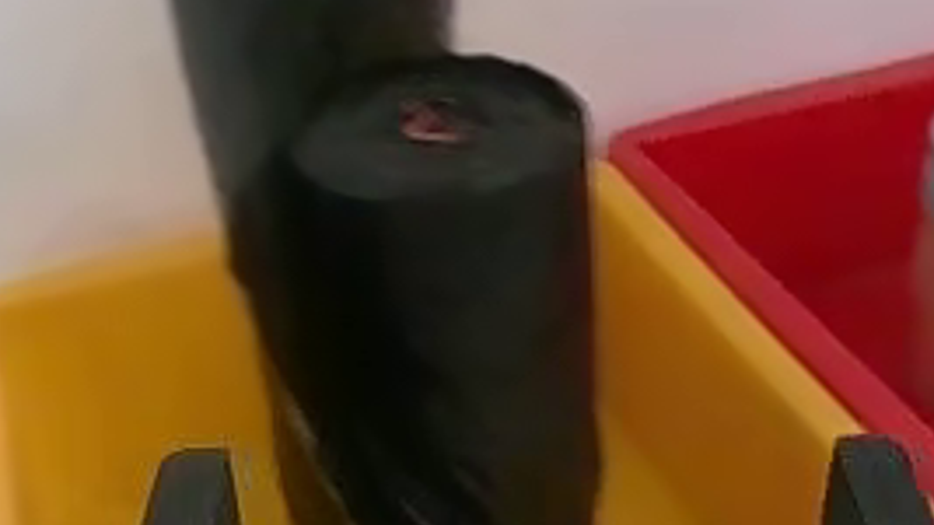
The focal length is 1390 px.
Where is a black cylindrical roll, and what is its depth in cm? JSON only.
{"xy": [439, 190], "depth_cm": 19.0}
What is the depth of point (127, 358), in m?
0.374
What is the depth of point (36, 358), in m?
0.361
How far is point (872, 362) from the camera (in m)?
0.417
